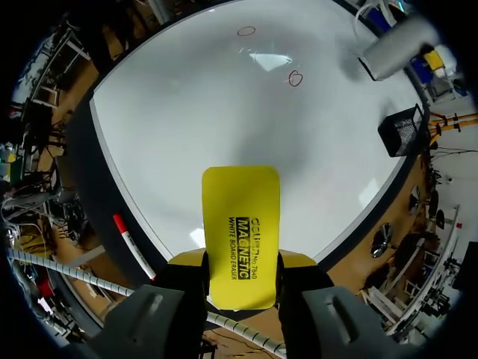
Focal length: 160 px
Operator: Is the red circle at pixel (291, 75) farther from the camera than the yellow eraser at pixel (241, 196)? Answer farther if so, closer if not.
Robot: farther
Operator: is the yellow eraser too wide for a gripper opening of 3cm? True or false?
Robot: true
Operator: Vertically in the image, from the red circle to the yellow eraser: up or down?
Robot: down
